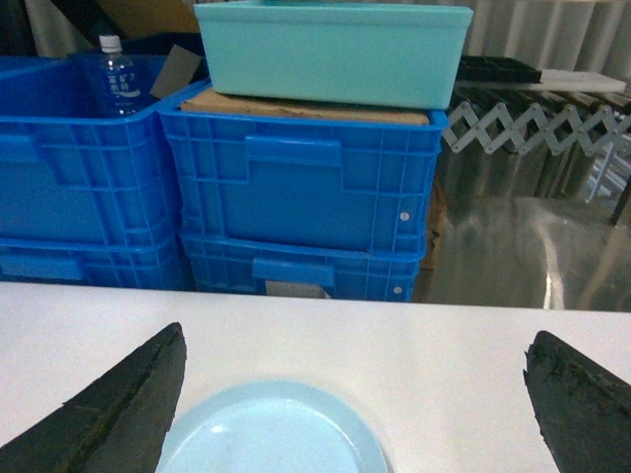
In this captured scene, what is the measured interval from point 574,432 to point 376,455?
27.1 cm

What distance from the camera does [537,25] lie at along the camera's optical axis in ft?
5.658

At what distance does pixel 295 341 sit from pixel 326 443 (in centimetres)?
12.5

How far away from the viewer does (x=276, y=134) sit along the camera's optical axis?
1.456 feet

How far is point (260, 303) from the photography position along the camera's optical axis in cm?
49.3

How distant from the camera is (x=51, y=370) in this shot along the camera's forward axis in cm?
40.8

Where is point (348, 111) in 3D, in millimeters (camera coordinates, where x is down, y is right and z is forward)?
(-148, 39, 494)

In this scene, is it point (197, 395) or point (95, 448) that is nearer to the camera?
point (95, 448)

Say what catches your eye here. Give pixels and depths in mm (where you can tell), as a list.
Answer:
- blue tray (273, 438): 341 mm
- white table (436, 351): 433 mm
- brown board (304, 106)
- pale teal box (334, 51): 470 mm
- white folding lattice (539, 130): 1290 mm

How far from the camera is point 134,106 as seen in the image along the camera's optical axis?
0.754m

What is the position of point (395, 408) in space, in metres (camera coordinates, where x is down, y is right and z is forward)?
(0.156, 0.072, 0.369)

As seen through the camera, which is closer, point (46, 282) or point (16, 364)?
point (16, 364)

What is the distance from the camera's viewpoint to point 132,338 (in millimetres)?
441

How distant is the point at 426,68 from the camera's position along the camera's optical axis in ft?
1.497

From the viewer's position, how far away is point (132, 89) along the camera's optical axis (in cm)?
73.8

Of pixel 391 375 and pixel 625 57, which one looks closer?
pixel 391 375

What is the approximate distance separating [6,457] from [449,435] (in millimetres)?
355

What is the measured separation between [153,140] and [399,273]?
12.94 inches
